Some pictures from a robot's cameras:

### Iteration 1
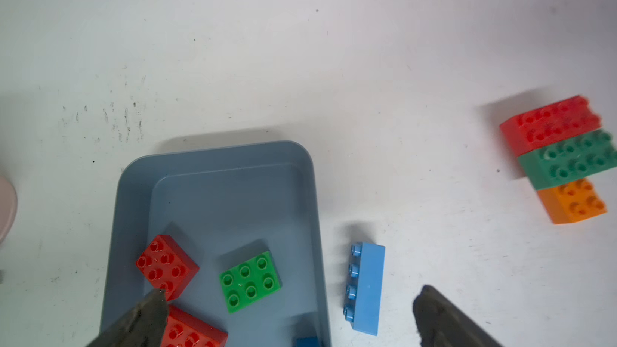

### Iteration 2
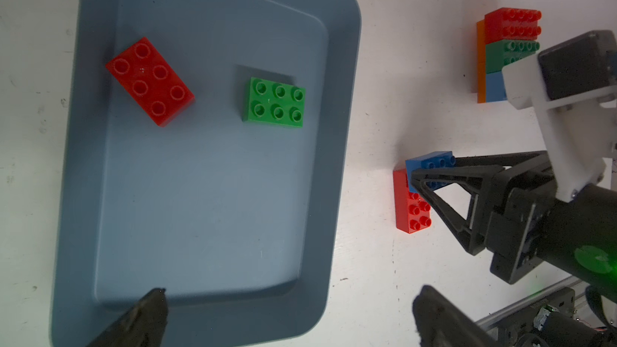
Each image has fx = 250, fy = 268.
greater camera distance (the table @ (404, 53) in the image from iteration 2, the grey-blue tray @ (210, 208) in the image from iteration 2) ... the table
